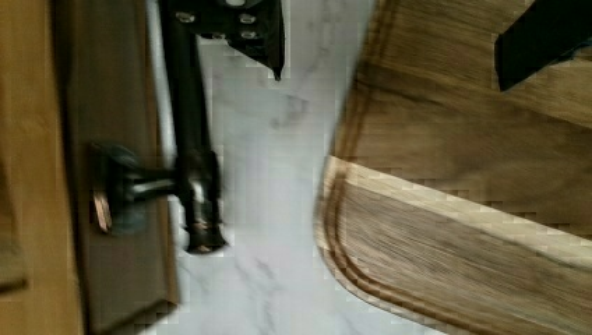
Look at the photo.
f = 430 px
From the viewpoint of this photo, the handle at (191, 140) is 9.8 in away.
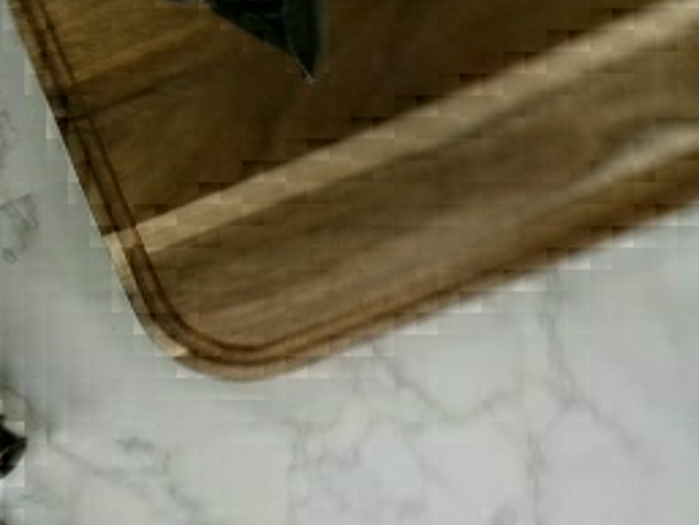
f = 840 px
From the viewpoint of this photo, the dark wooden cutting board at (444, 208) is 15.2 in away.
